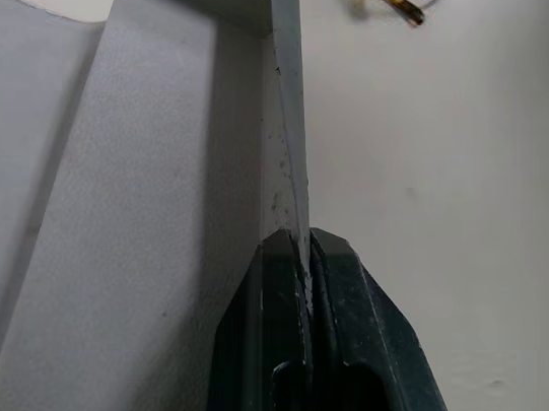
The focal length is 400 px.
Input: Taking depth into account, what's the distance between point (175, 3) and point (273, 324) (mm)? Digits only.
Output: 113
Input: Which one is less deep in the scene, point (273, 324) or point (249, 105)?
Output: point (273, 324)
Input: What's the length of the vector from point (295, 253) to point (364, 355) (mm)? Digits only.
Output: 23
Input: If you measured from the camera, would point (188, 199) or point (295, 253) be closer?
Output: point (295, 253)
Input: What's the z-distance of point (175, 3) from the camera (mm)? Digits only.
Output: 129
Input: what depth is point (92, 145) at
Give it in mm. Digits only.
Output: 103
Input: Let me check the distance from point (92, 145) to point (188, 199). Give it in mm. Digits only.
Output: 29
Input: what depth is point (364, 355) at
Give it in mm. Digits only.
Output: 59
